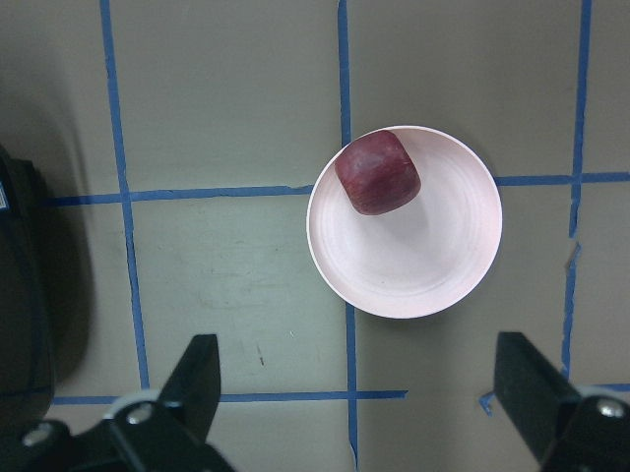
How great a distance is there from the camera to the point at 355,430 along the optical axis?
1.750 feet

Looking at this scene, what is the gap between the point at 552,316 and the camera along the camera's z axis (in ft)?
1.66

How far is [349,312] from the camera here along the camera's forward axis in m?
0.51

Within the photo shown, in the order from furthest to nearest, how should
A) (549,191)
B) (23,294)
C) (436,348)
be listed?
(436,348)
(549,191)
(23,294)

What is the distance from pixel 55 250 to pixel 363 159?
13.89 inches

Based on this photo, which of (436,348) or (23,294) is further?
(436,348)

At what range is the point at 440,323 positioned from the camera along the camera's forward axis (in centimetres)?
51.0

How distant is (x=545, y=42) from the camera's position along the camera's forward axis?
459 millimetres

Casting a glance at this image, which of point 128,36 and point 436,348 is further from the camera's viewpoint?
point 436,348

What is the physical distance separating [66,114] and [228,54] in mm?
182

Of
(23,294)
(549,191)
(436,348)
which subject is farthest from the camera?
(436,348)

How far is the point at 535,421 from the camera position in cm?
11.9

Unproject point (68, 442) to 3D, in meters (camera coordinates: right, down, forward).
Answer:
(-0.053, 0.043, 0.095)

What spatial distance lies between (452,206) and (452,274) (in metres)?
0.07

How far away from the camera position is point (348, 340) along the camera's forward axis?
0.52 meters

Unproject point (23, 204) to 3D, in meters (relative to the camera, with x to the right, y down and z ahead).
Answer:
(-0.287, -0.029, 0.439)

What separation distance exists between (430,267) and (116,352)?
36.4cm

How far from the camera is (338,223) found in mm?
481

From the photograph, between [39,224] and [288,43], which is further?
[39,224]

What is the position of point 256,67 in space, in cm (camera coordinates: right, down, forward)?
(-6.8, -17.0, 46.9)

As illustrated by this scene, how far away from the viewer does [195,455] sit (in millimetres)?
87

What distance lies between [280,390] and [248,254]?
0.16 m

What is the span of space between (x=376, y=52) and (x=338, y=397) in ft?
1.24
